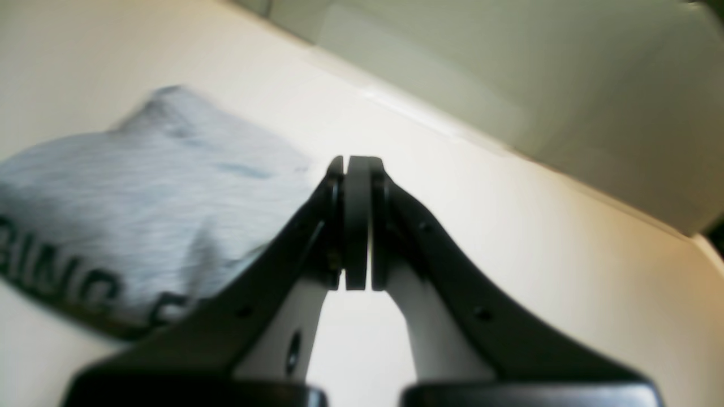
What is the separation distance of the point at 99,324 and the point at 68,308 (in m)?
0.019

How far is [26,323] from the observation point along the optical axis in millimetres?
162

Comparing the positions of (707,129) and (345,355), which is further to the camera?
(707,129)

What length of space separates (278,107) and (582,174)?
1.959 ft

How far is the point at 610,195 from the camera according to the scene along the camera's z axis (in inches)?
25.09

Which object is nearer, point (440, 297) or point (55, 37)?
point (440, 297)

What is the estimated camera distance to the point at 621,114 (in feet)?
1.786

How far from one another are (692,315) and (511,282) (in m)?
0.347

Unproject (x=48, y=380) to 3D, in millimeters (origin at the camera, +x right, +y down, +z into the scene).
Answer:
(-156, 88, 150)

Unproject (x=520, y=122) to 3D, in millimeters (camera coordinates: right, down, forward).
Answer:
(300, -156, 592)

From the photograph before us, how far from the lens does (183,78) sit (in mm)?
375

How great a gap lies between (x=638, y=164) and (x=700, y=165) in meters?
0.102

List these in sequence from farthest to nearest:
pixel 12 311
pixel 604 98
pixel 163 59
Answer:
1. pixel 604 98
2. pixel 163 59
3. pixel 12 311

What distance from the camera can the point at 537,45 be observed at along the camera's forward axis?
0.513 m

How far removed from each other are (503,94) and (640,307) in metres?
0.391

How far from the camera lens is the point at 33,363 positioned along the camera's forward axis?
0.500ft

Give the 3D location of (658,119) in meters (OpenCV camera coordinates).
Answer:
(0.518, -0.148, 0.537)

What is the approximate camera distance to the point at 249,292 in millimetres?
61

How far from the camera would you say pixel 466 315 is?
5.5cm

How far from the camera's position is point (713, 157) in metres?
0.551

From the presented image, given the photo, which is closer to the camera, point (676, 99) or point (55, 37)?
point (55, 37)

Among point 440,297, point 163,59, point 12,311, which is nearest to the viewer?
point 440,297

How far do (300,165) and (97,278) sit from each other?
0.666 ft
